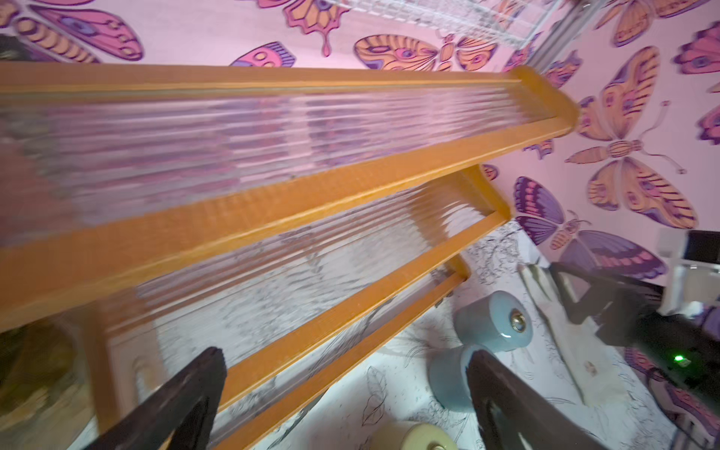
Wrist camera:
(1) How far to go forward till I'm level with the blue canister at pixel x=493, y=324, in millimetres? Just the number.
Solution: 206
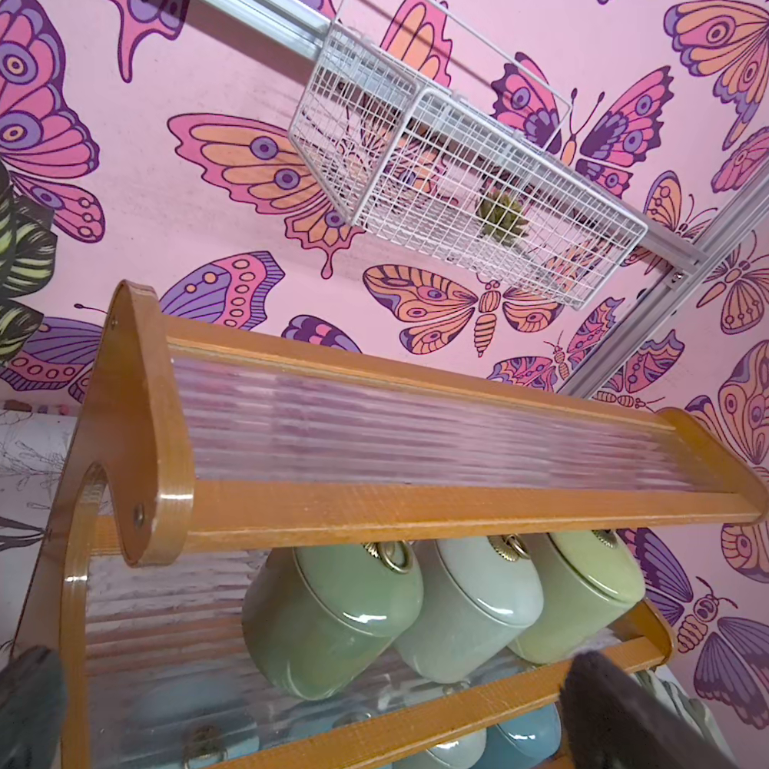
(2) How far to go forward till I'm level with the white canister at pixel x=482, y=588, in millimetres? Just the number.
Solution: 143
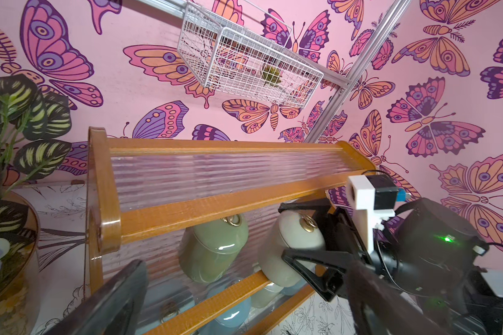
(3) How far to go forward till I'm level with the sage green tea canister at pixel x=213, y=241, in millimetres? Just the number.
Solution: 103
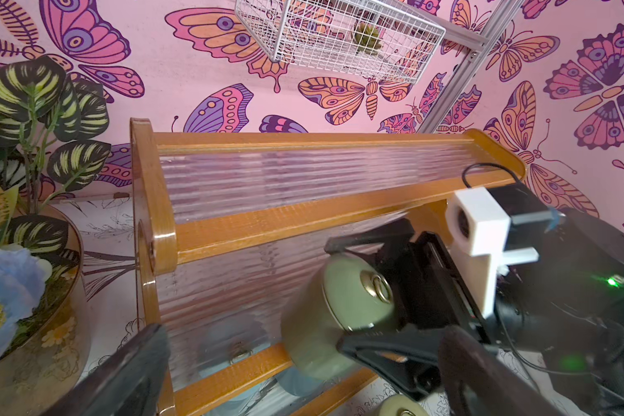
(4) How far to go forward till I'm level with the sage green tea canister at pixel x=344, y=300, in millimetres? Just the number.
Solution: 88
